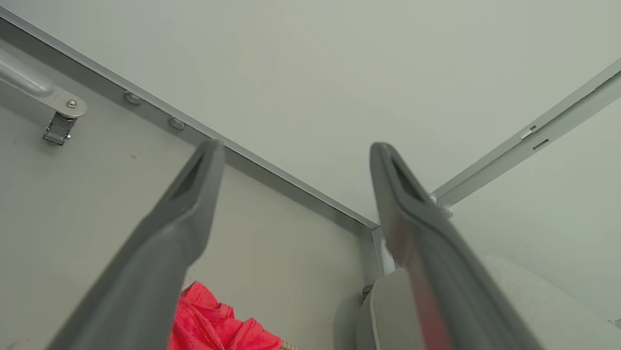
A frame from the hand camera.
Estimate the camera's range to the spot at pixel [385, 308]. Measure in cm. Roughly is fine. Roughly 68 cm
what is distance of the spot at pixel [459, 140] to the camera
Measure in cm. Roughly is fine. Roughly 80 cm
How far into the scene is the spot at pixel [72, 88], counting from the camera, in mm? Roughly 685 mm
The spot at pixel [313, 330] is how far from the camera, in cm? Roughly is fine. Roughly 74 cm
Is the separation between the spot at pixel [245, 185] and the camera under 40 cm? No
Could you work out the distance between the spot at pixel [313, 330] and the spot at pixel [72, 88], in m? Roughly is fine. Roughly 0.69 m
